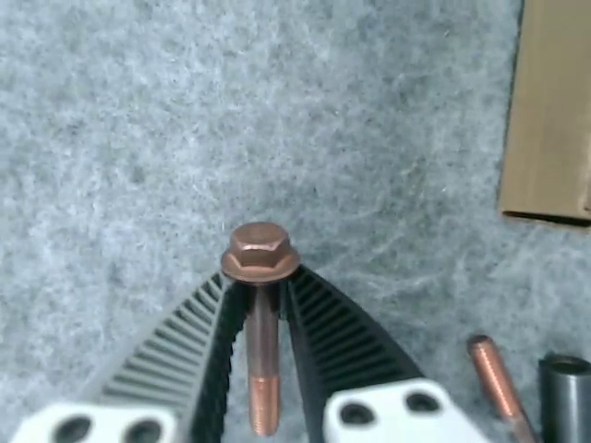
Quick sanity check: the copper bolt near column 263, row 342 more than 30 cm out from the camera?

no

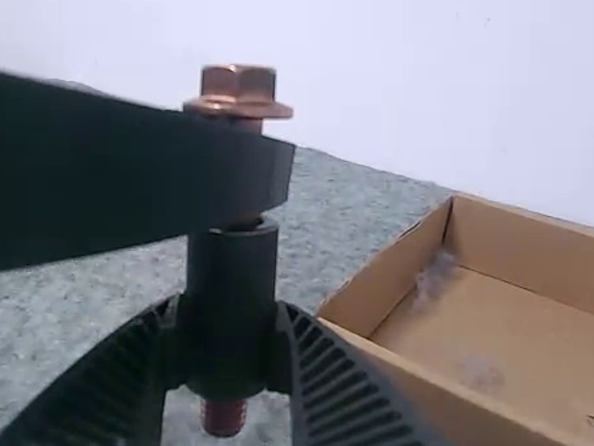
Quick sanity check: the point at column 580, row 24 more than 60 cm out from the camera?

no

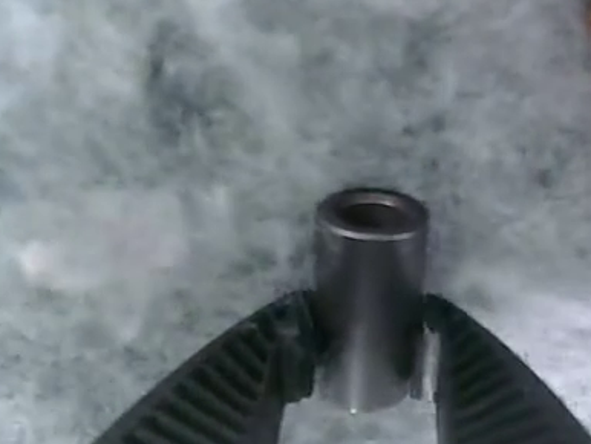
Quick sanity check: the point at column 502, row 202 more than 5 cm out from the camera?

yes

